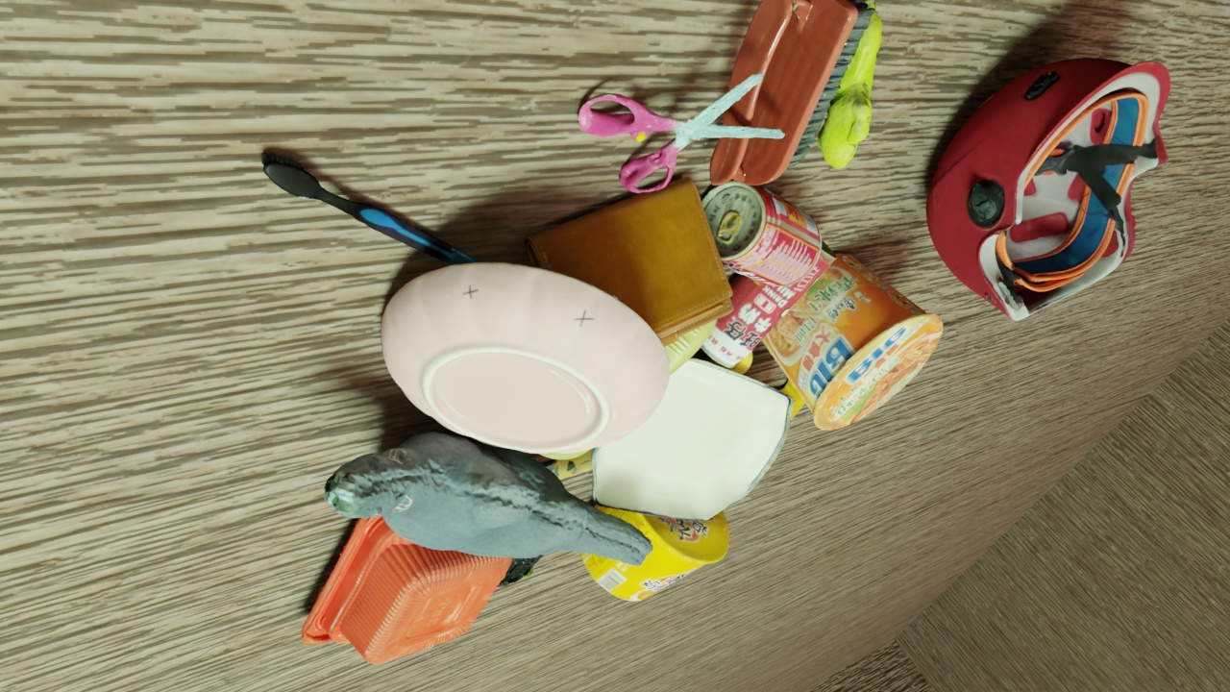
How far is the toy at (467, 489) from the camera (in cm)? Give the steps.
Endpoints: (336, 469), (647, 556)
True size: about 24.7 cm
Size in pixels = sqrt((647 - 336)^2 + (556 - 469)^2) = 323 px
Focal length: about 880 px
Depth = focal length * true size / size in pixels = 880 * 24.7 / 323 = 67.3 cm
